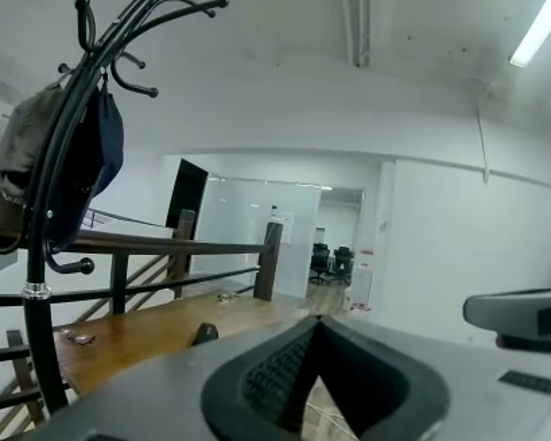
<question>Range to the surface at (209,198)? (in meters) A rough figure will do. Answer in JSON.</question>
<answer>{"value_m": 4.7}</answer>
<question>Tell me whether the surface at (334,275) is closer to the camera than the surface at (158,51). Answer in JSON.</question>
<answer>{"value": false}</answer>
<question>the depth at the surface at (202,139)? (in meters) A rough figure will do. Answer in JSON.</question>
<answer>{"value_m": 2.7}</answer>
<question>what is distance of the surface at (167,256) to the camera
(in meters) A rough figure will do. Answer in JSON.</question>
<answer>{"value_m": 2.7}</answer>
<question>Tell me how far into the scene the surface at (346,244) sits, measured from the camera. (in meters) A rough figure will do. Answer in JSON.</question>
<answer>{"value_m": 5.8}</answer>
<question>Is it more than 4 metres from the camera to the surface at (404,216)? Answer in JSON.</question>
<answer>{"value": false}</answer>
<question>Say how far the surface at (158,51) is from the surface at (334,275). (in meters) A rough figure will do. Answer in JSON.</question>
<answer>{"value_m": 6.6}</answer>
